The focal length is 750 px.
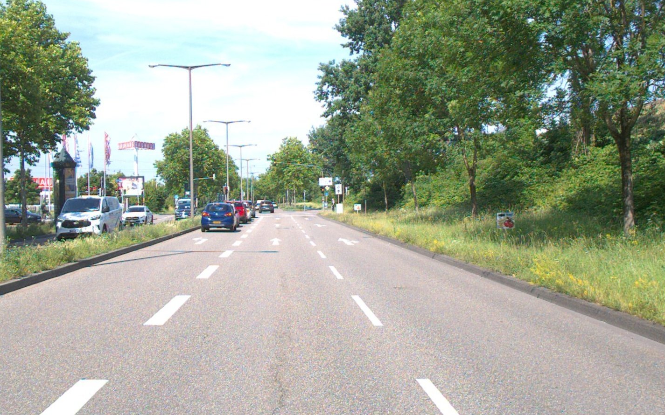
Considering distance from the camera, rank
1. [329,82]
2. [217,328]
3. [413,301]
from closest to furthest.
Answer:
[217,328] → [413,301] → [329,82]

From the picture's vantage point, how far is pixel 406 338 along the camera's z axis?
345 inches

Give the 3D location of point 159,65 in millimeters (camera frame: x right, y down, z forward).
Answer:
(-11180, -8799, 48395)

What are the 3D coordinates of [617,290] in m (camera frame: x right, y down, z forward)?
(4.03, 1.13, 10.86)

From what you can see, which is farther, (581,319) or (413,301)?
(413,301)

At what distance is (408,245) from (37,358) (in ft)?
64.4

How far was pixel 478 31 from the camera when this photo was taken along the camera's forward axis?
689 inches

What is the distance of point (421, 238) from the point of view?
994 inches

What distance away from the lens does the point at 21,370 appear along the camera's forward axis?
691 cm

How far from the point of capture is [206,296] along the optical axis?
40.8ft

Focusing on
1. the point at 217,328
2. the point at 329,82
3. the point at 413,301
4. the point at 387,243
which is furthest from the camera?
the point at 329,82

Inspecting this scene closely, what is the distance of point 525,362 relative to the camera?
754 centimetres

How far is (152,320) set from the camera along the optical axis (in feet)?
32.6

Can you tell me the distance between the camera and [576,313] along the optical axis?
426 inches

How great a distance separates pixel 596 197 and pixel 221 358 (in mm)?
21523

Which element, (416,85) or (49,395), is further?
(416,85)

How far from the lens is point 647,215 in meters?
22.1

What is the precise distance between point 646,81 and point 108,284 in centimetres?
1197

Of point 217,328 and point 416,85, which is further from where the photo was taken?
point 416,85

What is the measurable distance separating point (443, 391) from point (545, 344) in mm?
2624

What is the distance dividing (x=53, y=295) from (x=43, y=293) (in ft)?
1.24

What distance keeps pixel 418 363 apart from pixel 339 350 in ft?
3.10

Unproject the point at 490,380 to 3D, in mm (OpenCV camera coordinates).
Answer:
(1403, 1469, 6792)
